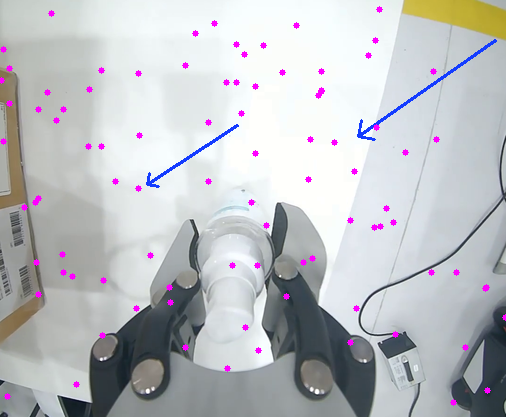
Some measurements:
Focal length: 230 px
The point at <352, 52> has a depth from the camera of 18 cm.
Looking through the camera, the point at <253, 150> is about 19 cm away.
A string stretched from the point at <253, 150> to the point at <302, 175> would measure 5 cm.
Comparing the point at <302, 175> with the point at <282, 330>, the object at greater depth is the point at <302, 175>.
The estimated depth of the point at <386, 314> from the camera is 91 cm.
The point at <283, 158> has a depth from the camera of 20 cm.
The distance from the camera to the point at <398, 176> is 78 cm.
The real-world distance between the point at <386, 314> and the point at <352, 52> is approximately 103 cm.
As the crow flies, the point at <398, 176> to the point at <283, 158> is 75 cm.
